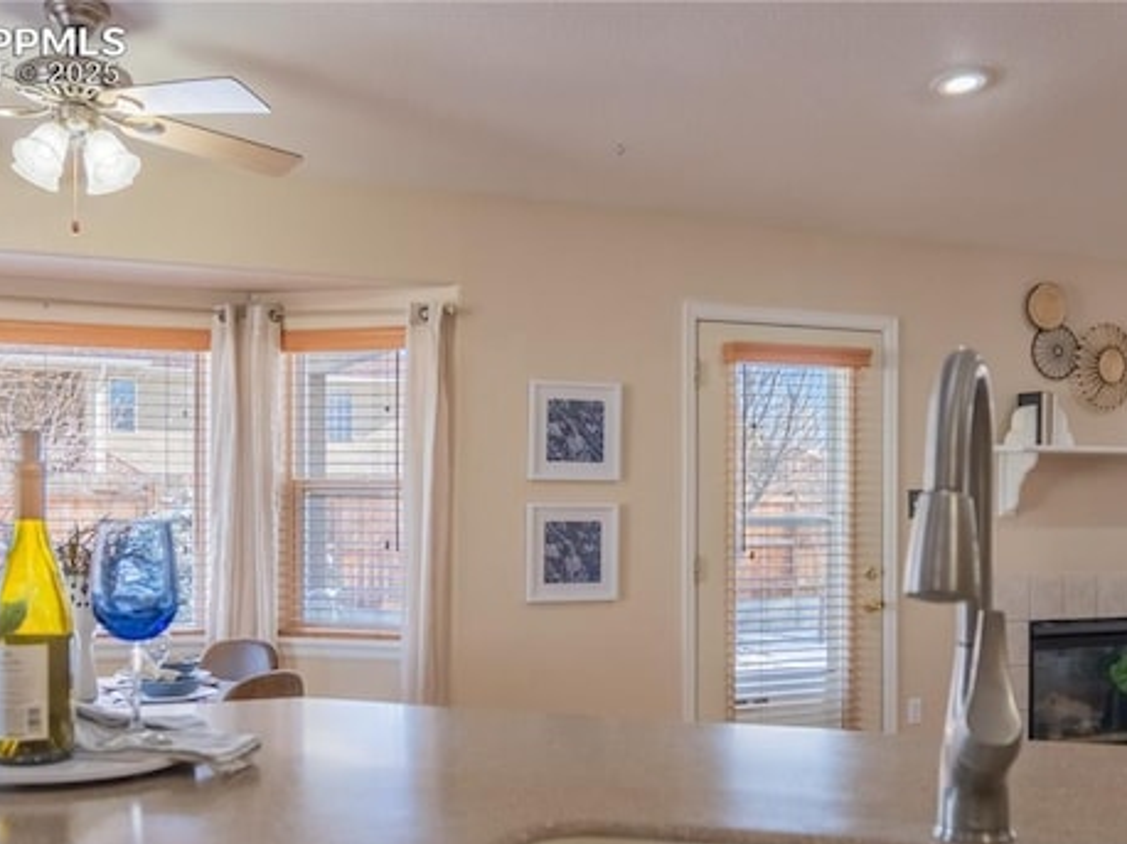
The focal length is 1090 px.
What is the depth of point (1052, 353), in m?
5.059
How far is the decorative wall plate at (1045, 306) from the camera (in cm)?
500.8
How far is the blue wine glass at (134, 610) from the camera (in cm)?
139.1
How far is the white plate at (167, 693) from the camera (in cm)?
319.7
